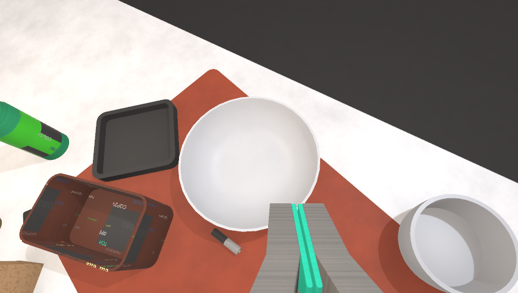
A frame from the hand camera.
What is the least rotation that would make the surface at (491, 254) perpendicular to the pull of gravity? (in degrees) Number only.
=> 83
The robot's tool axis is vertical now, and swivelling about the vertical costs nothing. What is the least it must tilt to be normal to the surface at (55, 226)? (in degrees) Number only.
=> 90
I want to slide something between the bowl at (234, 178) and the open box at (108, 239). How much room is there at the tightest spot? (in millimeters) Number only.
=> 35
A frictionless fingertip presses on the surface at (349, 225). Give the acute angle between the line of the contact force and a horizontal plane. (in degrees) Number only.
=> 90
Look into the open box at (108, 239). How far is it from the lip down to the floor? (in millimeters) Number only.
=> 72
